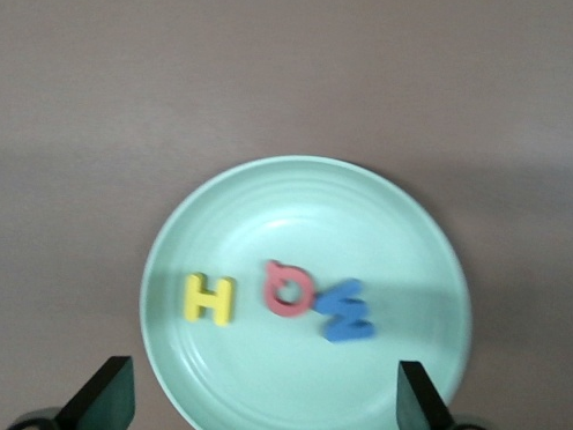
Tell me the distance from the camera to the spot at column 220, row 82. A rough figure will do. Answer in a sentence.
The spot at column 220, row 82 appears at a camera distance of 11 inches.
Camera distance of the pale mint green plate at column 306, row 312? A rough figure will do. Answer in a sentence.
In camera coordinates, the pale mint green plate at column 306, row 312 has a depth of 12 inches.
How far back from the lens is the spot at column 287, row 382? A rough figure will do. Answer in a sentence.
From the viewpoint of this photo, the spot at column 287, row 382 is 12 inches away.
